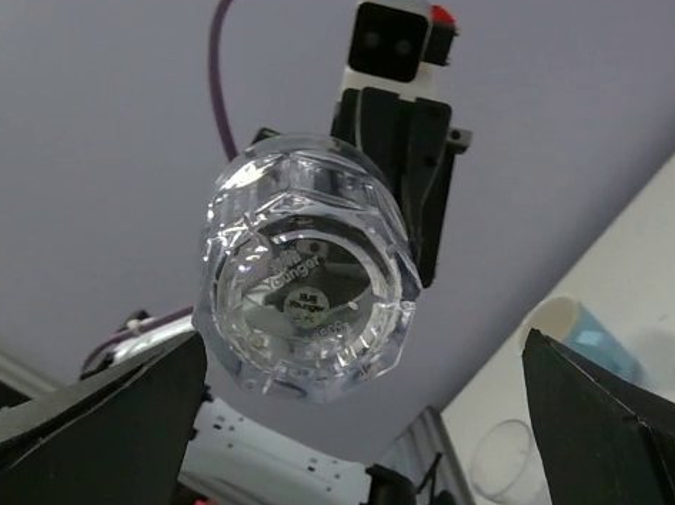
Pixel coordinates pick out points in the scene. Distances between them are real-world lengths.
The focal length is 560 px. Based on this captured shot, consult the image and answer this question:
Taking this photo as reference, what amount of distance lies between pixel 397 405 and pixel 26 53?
2.349 ft

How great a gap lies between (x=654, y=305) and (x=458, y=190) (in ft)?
1.030

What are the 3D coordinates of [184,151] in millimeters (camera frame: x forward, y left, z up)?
(783, 205, 136)

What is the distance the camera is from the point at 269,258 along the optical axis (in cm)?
15.8

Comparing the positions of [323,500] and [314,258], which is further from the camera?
[323,500]

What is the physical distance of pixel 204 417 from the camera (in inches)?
21.83

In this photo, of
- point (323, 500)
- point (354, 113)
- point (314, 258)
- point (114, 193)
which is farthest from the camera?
point (114, 193)

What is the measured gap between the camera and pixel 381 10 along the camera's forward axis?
305 millimetres

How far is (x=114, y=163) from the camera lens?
78.3 centimetres

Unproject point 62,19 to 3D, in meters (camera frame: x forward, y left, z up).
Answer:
(0.739, 0.344, 0.292)

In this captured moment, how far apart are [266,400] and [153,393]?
2.604ft

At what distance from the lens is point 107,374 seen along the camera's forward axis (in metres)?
0.115

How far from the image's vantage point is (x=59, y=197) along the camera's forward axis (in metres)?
0.791

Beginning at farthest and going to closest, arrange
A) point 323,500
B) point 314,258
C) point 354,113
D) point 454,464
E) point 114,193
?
1. point 114,193
2. point 454,464
3. point 323,500
4. point 354,113
5. point 314,258

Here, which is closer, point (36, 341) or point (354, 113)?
point (354, 113)

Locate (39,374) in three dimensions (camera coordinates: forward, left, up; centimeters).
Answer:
(84.1, 43.3, -17.9)

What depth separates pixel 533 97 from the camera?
785 mm

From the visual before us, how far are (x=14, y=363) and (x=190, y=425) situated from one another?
0.818m

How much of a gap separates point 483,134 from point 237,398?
546mm

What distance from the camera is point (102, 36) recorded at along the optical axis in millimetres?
745

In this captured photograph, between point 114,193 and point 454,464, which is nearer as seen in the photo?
point 454,464

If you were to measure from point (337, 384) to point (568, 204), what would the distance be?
752mm

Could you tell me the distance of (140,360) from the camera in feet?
0.403
